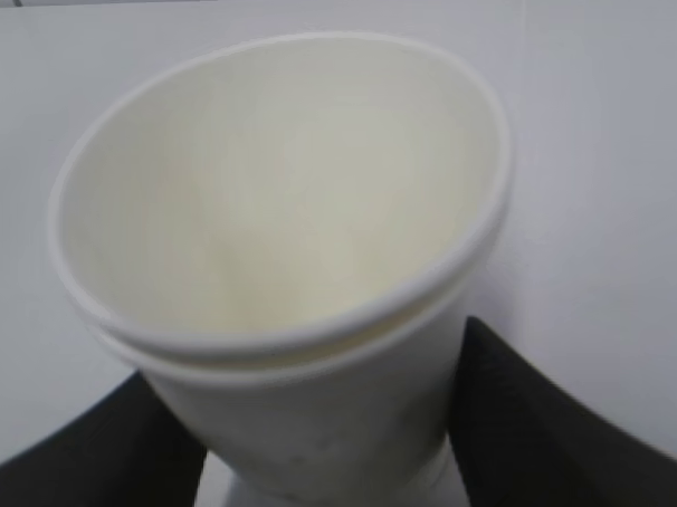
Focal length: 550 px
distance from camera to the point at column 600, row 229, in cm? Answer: 17.3 cm.
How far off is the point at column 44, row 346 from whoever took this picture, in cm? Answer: 17.2 cm.
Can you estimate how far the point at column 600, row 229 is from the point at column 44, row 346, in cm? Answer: 17.7 cm.
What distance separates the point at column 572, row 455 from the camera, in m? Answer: 0.072 m.
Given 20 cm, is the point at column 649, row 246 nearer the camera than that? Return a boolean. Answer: True
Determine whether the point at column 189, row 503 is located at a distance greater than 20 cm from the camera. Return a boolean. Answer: False
